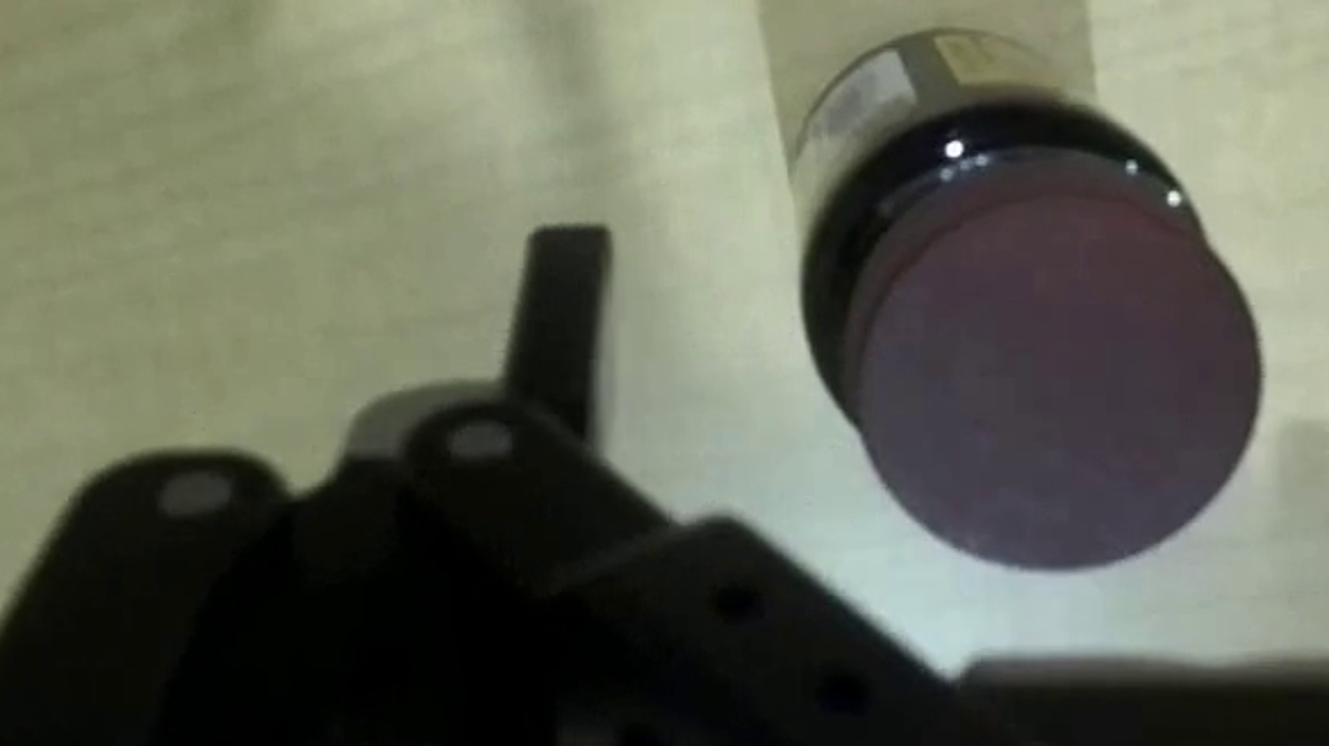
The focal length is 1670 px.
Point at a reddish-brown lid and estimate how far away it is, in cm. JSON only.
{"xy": [1061, 374], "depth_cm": 16.1}
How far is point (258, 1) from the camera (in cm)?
25.0
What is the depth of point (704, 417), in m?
0.26
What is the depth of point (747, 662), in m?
0.09
